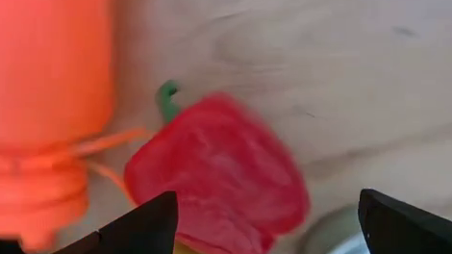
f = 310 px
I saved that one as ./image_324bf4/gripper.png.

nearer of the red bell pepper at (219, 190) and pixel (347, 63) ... the red bell pepper at (219, 190)
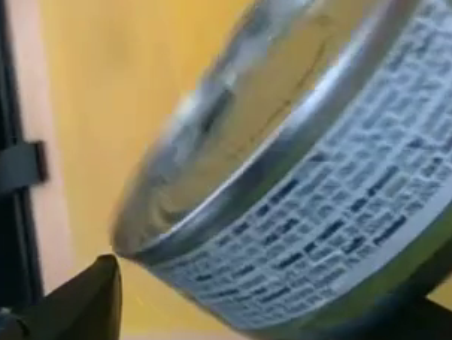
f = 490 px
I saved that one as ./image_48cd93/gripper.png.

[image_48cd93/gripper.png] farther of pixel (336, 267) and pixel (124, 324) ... pixel (124, 324)
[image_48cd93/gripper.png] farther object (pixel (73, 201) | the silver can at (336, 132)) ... pixel (73, 201)
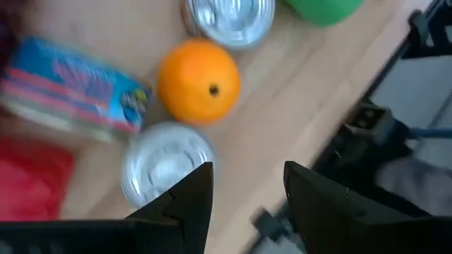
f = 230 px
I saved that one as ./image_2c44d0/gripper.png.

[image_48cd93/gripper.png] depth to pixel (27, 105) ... 28.1 centimeters
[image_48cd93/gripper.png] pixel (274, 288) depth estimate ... 6.9 centimeters
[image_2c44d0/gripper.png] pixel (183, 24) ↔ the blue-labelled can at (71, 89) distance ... 13.3 centimeters
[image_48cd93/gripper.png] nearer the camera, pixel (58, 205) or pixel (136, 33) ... pixel (136, 33)
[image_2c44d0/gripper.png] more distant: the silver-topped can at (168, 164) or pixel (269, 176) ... pixel (269, 176)
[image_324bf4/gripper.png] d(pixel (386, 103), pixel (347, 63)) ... 3.5 centimeters
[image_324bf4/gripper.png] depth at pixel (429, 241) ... 6.8 centimeters
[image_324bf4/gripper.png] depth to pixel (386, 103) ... 18.5 centimeters
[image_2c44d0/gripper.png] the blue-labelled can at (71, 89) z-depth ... 12.8 centimeters
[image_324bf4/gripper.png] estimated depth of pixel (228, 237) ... 14.4 centimeters
